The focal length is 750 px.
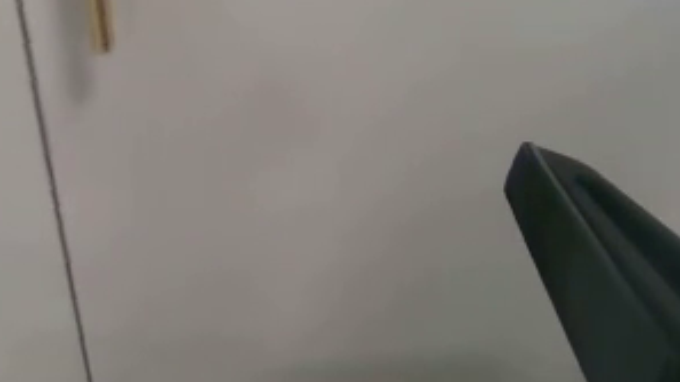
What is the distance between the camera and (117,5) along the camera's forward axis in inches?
12.91

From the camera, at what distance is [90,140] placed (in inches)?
14.98

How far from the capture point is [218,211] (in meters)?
0.43

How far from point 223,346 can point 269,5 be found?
28.1 cm

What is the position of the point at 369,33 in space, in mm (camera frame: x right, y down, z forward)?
(12, -74, 362)

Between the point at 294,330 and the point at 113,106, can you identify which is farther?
the point at 294,330

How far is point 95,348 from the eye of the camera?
0.52m

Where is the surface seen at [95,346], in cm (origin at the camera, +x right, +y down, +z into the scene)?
(-17.6, 11.3, 51.6)

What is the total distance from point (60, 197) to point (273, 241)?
0.13 meters

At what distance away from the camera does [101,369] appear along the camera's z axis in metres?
0.54

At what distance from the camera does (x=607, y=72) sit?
403 mm

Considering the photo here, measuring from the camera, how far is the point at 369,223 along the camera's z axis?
458 mm

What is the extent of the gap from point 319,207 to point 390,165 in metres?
0.05

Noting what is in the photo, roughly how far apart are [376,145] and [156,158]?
11.9 centimetres

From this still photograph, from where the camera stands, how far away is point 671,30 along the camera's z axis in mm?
390

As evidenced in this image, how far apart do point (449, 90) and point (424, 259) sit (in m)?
0.13

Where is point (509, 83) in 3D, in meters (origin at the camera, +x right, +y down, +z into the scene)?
(0.081, -0.053, 0.397)

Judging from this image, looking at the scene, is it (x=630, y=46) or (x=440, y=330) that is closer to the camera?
(x=630, y=46)

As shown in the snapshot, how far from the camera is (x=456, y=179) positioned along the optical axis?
443mm

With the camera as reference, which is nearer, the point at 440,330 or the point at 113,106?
the point at 113,106

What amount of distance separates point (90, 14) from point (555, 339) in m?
0.41
